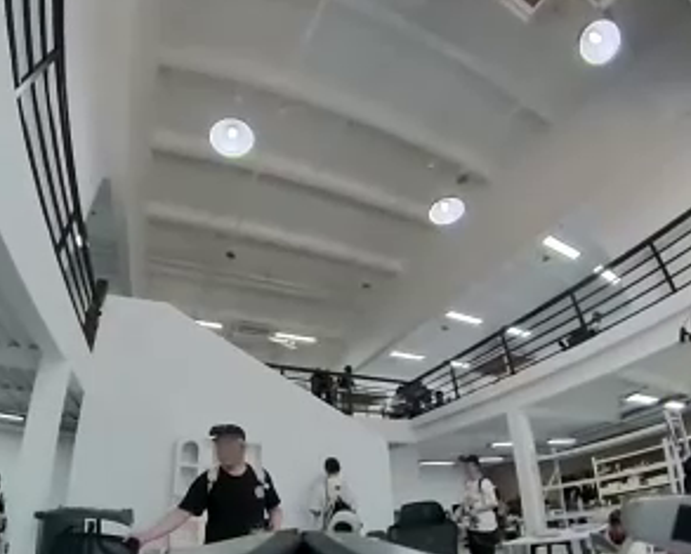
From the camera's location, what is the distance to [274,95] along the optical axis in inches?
217.19

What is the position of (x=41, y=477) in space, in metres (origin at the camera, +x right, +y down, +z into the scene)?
(-2.628, 1.629, 2.090)

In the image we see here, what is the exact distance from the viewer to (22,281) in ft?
5.850

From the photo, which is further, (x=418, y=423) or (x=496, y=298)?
(x=496, y=298)

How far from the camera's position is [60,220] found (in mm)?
2722

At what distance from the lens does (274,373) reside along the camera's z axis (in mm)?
4779

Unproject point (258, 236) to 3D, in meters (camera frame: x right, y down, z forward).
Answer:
(-1.879, -0.911, 7.723)

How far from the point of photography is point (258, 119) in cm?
581.3

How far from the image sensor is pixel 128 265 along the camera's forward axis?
6050mm

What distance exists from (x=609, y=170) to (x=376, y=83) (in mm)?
3892

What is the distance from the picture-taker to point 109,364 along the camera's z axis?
3813 millimetres

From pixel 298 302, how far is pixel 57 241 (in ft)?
24.754

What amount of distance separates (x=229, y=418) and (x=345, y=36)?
5475 millimetres

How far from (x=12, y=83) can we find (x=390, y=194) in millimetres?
6654

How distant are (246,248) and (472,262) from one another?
16.426 ft

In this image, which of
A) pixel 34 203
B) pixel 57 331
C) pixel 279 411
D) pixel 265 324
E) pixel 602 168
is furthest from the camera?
pixel 265 324

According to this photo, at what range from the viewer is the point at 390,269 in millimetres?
9197

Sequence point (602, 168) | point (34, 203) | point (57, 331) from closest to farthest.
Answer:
point (34, 203), point (57, 331), point (602, 168)

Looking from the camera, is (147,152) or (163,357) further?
(147,152)

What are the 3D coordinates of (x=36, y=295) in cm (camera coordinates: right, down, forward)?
(-218.5, 3.4, 201.7)

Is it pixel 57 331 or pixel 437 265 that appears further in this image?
pixel 437 265

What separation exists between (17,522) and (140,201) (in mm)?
5406

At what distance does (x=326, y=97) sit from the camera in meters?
5.463
